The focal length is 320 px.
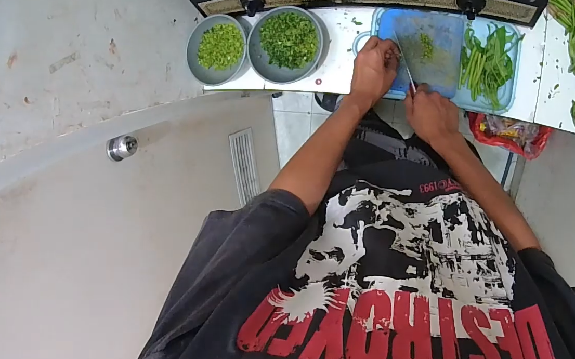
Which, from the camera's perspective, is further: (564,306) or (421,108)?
(421,108)

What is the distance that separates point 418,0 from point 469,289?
1.651 ft

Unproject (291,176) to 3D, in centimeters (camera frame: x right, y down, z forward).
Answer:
(0.5, -0.4, 42.4)

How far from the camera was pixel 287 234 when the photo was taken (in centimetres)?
35.3

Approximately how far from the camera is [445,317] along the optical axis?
22.4 centimetres

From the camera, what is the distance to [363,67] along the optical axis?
530 millimetres

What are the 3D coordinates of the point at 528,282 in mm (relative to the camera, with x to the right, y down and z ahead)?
(239, 103, 243)

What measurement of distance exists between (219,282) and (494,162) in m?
1.550

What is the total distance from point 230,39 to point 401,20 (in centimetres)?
37.3

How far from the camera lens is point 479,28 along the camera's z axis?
0.511m

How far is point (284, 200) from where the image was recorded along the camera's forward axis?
39.5 centimetres

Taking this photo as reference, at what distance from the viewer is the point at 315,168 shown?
0.440 metres

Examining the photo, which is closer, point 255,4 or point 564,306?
point 564,306

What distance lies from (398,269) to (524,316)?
0.436 ft

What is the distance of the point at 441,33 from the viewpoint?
524 mm

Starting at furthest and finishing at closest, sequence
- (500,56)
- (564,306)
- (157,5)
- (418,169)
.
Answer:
(157,5) → (500,56) → (418,169) → (564,306)

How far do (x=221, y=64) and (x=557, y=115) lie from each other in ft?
2.520

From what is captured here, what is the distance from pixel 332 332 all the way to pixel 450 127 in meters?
0.422

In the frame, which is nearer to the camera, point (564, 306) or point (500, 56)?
point (564, 306)

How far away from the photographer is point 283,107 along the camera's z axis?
5.208 ft

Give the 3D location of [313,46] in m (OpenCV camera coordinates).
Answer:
(0.042, -0.277, 0.626)

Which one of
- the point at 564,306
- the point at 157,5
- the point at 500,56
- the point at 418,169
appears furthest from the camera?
the point at 157,5

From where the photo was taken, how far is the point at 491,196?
1.298 ft
